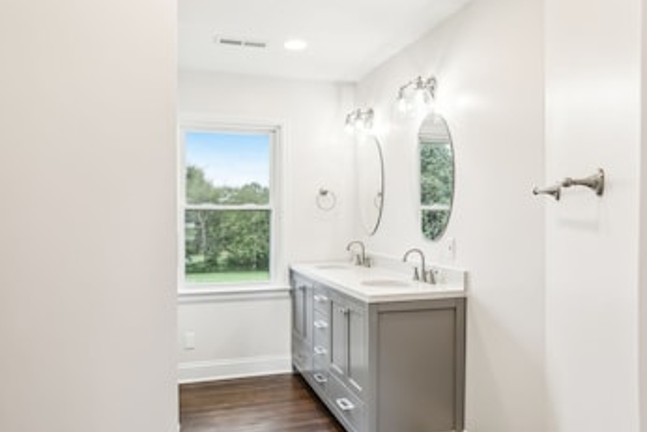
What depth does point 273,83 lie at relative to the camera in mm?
4633

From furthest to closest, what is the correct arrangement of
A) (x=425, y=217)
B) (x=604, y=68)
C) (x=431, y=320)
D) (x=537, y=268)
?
(x=425, y=217) → (x=431, y=320) → (x=537, y=268) → (x=604, y=68)

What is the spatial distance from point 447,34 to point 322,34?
82 centimetres

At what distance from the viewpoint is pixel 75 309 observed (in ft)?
5.41

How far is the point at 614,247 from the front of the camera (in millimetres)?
1225

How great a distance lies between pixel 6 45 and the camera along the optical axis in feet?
5.26

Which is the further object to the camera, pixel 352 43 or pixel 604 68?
pixel 352 43

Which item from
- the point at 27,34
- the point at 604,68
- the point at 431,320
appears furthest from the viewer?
the point at 431,320

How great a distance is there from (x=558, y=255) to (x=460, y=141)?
135 cm

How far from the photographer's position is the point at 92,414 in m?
1.66

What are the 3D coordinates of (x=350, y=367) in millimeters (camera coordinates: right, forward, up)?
(168, 3147, -879)

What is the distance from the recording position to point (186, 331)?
172 inches

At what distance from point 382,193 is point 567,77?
2501 mm

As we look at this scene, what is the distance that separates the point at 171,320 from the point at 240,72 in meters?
3.15

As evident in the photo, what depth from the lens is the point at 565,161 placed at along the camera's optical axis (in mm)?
1734

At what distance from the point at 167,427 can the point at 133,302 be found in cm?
41

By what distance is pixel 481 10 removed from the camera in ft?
9.35

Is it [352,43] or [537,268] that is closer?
[537,268]

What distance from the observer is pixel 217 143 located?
462 centimetres

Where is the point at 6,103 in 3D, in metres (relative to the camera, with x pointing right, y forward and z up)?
(-0.89, 1.60, 0.32)

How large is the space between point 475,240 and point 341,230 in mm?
1981

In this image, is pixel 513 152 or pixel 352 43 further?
pixel 352 43

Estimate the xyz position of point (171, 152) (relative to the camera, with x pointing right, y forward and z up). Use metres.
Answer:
(-0.47, 1.73, 0.20)
